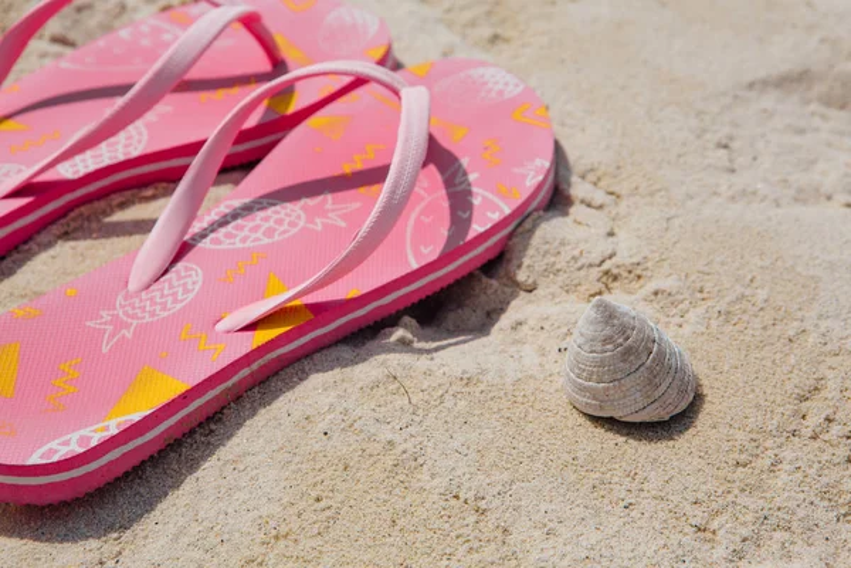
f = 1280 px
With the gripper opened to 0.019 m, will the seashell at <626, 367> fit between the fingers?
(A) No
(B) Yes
A
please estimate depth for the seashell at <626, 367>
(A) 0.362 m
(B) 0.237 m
A
